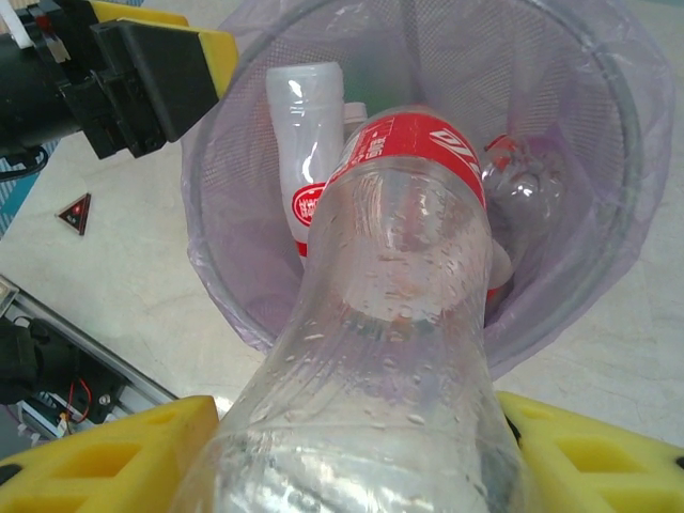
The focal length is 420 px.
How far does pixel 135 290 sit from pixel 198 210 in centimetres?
39.9

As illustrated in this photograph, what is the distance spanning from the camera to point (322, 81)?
0.937 ft

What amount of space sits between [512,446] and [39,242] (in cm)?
79.0

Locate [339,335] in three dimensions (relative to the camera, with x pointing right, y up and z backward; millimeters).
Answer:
(0, -16, -89)

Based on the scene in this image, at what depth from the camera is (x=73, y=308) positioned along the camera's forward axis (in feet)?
2.039

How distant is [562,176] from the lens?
0.933 feet

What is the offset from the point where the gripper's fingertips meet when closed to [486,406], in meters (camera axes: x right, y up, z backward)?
(0.026, 0.008, 0.016)

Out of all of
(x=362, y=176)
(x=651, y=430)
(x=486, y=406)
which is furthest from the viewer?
(x=651, y=430)

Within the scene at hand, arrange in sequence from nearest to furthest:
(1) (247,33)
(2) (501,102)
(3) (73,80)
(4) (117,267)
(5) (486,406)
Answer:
1. (5) (486,406)
2. (3) (73,80)
3. (1) (247,33)
4. (2) (501,102)
5. (4) (117,267)

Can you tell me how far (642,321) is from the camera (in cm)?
43.2

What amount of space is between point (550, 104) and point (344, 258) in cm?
24.4

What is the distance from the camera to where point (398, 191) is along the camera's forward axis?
0.410 ft

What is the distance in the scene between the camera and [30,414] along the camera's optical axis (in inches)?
23.39

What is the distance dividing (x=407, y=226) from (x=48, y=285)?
0.705m

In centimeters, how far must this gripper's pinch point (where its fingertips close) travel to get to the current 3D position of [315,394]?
2.0

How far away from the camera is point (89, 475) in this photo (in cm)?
7.0

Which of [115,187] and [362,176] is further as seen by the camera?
[115,187]

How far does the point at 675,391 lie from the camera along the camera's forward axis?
1.346ft

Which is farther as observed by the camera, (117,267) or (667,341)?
(117,267)

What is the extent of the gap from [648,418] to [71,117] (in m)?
0.541

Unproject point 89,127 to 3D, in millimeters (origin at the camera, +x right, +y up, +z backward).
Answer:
(-128, 68, -216)

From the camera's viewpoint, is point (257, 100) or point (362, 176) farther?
point (257, 100)

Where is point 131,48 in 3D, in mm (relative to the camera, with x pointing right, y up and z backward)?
(-97, 99, -196)

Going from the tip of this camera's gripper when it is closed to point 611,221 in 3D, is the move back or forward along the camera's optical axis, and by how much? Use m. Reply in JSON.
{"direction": "forward", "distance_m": 0.121}

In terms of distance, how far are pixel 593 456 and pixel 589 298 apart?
0.161 m

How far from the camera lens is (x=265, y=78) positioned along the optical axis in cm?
29.8

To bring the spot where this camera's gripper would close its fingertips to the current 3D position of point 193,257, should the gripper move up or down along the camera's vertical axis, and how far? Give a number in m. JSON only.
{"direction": "up", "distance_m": 0.036}
